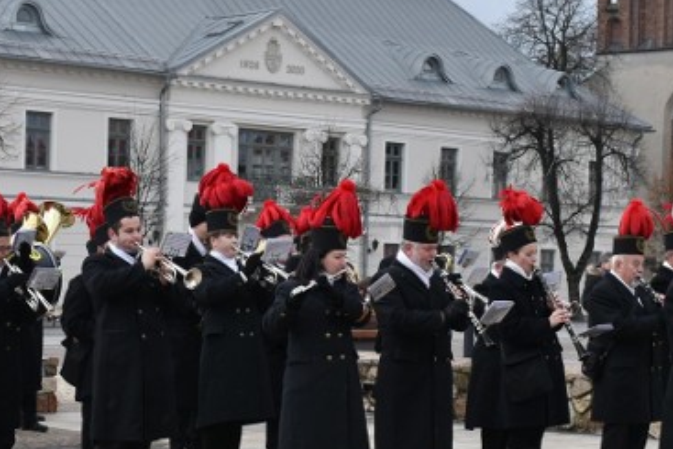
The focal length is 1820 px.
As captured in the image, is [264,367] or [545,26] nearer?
[264,367]

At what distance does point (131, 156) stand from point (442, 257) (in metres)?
39.9

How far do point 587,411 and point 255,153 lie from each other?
4001 centimetres

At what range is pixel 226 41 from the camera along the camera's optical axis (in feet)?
183

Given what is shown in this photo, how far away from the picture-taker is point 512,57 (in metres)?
65.9

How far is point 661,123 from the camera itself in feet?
234

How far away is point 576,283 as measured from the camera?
60.0m

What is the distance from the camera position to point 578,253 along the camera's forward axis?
65635 mm

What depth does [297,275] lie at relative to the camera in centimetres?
1029

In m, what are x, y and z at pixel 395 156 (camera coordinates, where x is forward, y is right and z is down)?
(60.63, 1.94, -2.24)

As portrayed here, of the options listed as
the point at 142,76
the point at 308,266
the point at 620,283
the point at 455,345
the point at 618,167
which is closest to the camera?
the point at 308,266

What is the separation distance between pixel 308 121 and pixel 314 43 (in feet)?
8.22

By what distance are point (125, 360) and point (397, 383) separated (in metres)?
1.64

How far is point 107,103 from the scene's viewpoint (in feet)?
177

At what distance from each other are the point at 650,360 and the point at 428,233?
280cm

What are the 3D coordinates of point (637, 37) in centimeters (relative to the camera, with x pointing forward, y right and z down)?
(7200, 1171, -727)

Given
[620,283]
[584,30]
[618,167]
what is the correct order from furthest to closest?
[584,30] → [618,167] → [620,283]

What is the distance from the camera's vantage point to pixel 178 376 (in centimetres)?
1271

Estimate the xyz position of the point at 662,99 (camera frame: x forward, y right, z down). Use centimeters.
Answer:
(7091, 1253, -477)

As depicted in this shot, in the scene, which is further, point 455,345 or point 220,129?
point 220,129

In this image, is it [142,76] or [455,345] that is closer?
[455,345]

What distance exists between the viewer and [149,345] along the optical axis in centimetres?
1096

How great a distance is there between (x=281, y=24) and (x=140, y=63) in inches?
201
